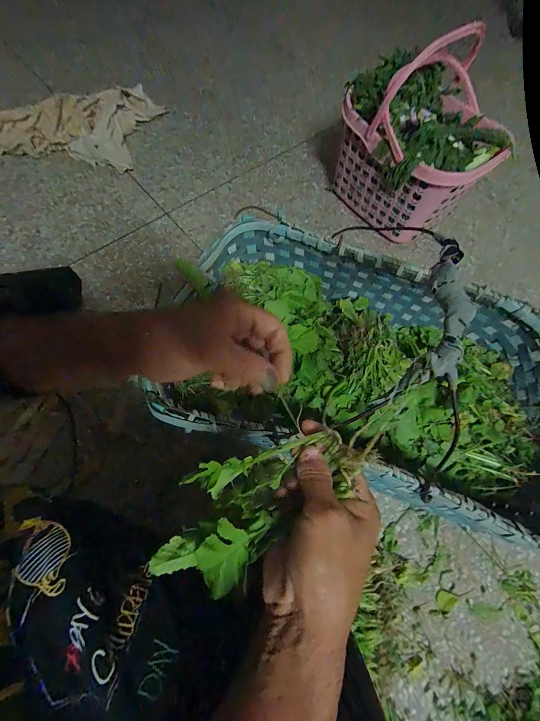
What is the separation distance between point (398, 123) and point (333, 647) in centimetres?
92.0

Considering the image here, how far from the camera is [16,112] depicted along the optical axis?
2.605 ft

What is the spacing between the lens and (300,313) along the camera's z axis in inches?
23.12

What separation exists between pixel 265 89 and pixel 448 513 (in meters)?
1.682

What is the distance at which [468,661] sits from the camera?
0.510 m

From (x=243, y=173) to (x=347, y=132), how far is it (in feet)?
1.121

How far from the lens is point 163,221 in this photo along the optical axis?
0.820 meters

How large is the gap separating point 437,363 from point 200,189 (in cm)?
86.6

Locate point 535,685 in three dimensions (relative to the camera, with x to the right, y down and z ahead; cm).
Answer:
(46.1, 56.4, 50.1)

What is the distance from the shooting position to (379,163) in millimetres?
690

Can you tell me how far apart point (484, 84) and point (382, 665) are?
6.388 feet

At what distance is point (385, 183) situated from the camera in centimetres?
70.8

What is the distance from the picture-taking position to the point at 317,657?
14.8 centimetres

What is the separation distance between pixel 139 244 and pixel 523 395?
966mm

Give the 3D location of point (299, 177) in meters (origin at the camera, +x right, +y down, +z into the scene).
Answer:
(0.096, -0.588, 0.929)

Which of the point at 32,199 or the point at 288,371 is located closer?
the point at 288,371

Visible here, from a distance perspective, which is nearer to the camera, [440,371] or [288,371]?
[288,371]

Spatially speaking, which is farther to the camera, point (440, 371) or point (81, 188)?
point (81, 188)

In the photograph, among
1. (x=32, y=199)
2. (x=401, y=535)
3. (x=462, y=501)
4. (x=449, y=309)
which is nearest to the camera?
(x=449, y=309)

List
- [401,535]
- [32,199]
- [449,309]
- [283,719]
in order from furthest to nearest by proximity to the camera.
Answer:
[32,199], [401,535], [449,309], [283,719]

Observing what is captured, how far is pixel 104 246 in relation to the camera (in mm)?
781

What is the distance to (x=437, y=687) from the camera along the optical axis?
1.635 ft

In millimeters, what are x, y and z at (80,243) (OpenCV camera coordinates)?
(-516, -317, 783)
